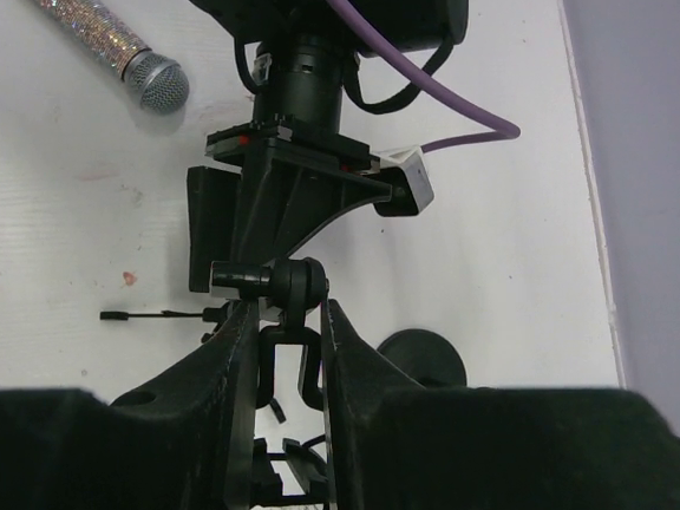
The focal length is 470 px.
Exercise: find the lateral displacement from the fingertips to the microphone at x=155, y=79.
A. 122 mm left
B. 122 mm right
A. 122 mm left
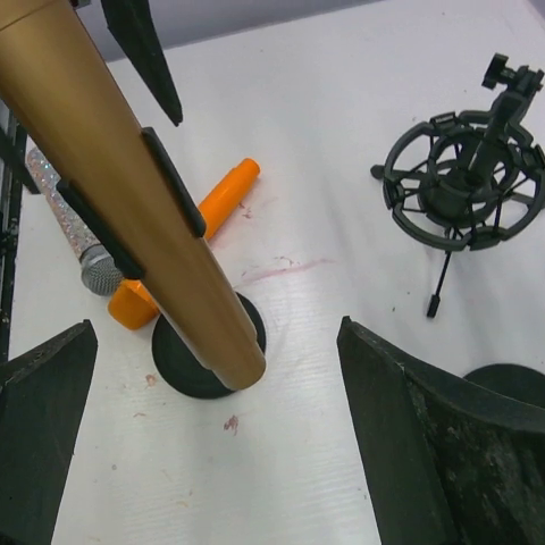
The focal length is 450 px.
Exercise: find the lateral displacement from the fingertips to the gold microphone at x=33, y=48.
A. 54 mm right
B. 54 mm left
B. 54 mm left
